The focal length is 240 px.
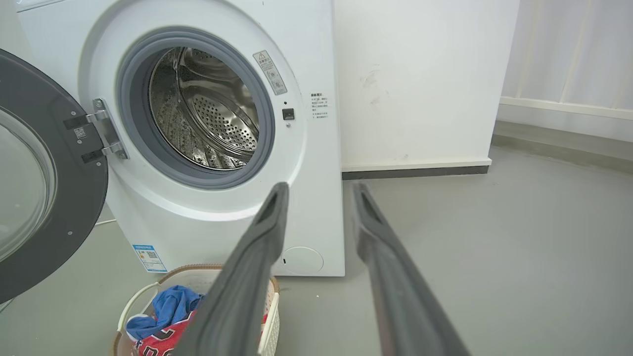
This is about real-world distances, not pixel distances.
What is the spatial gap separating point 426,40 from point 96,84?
3.253 ft

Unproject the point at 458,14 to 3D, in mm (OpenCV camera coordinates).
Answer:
(502, -563, 827)

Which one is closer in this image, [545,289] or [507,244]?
[545,289]

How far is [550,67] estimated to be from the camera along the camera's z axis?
1.127 metres

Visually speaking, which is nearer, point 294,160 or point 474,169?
point 294,160

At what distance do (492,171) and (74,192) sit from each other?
145.0 centimetres

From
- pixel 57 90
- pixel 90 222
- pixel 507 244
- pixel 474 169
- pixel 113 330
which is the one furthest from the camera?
pixel 474 169

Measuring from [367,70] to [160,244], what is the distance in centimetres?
92.4

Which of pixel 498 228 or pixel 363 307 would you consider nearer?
pixel 363 307

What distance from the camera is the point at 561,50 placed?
1.074 metres

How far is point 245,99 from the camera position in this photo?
2.772 ft

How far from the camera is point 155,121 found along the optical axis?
589 mm

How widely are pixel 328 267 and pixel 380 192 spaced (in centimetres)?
51.1

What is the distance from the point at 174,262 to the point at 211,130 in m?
0.473

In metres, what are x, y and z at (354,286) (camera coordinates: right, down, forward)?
(0.114, 0.305, 0.676)

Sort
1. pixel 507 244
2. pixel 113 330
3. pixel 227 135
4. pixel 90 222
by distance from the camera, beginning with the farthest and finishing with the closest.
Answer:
pixel 227 135
pixel 507 244
pixel 113 330
pixel 90 222

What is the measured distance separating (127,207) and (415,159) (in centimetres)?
107.1

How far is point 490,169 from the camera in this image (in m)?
1.124

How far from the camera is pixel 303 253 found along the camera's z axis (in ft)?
2.101

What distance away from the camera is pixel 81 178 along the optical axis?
494 mm

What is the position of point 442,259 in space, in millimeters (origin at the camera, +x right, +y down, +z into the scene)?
(381, 248, 720)

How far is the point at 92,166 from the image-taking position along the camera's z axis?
50.8cm

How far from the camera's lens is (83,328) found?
63.2 centimetres
